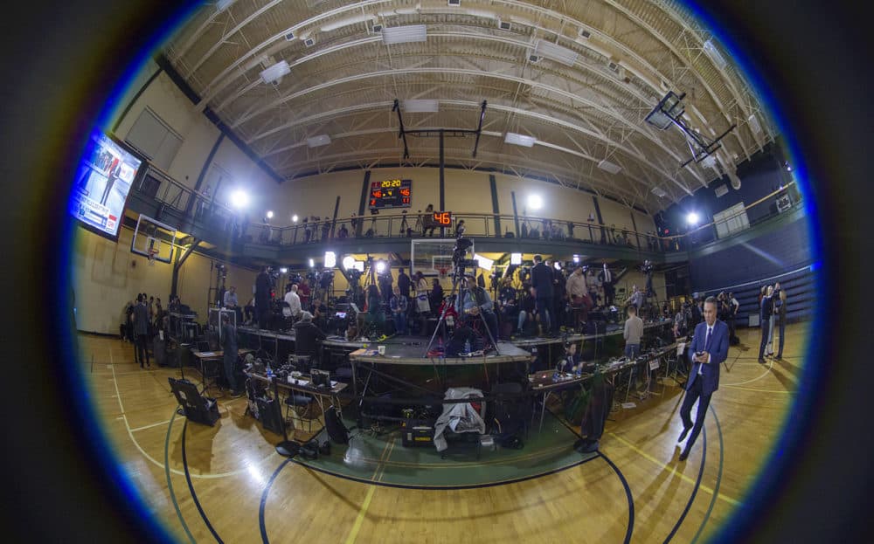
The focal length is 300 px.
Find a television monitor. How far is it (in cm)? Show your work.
Position in the image: (103, 184)
Edge pixels: (96, 232), (110, 137)
Apparent size = sqrt((110 - 96)^2 + (232 - 137)^2) = 96 px
Real size: about 81.8 cm
Depth = focal length * real size / apparent size = 300 * 81.8 / 96 = 255.6 cm
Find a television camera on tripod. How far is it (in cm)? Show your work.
Position in the image: (460, 299)
Edge pixels: (462, 231), (465, 350)
Apparent size = sqrt((465 - 462)^2 + (350 - 231)^2) = 119 px
Real size: about 180.7 cm
Depth = focal length * real size / apparent size = 300 * 180.7 / 119 = 455.5 cm
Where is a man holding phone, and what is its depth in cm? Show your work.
Position in the image: (704, 370)
Edge pixels: (684, 459), (716, 300)
Apparent size = sqrt((716 - 684)^2 + (459 - 300)^2) = 162 px
Real size: about 185.4 cm
Depth = focal length * real size / apparent size = 300 * 185.4 / 162 = 343.3 cm
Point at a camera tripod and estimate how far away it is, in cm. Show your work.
Position in the image: (460, 305)
Edge pixels: (444, 343), (459, 264)
Apparent size = sqrt((459 - 444)^2 + (343 - 264)^2) = 80 px
Real size: about 124.1 cm
Depth = focal length * real size / apparent size = 300 * 124.1 / 80 = 465.4 cm
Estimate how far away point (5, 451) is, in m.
1.85
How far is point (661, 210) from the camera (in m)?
4.82
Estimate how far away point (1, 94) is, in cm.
190.0
